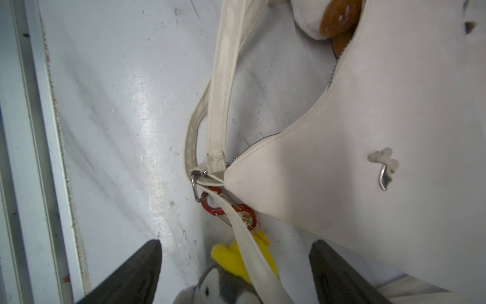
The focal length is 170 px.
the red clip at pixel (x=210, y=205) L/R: Left.
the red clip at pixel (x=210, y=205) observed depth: 0.15 meters.
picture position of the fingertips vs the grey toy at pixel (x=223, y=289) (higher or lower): Higher.
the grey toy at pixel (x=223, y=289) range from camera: 0.10 meters.
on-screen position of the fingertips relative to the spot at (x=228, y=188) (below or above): Below.
